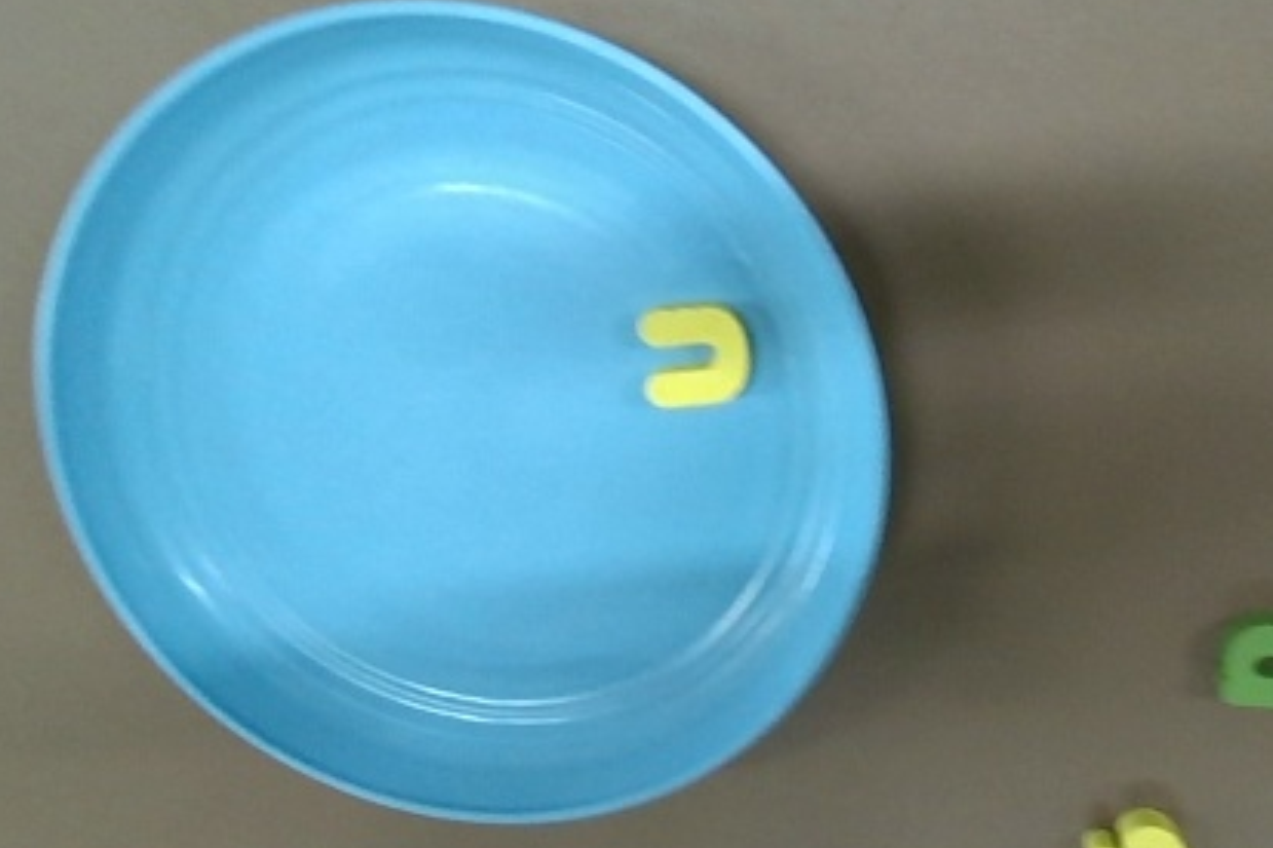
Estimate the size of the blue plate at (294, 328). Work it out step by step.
Physical size ≈ 19.5 cm
Opposite edges: (93, 164), (832, 656)
Size in the image = √((832 − 93)² + (656 − 164)²) = 888 px
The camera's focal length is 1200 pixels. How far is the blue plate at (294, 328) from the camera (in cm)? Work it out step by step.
Depth = focal length × physical size ÷ size in the image = 1200 × 19.5 ÷ 888 = 26.4 cm
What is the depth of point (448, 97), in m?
0.262
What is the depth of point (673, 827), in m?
0.331
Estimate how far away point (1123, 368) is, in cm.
27.6
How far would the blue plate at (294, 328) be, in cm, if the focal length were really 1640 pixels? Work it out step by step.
Depth = focal length × physical size ÷ size in the image = 1640 × 19.5 ÷ 888 = 36.0 cm
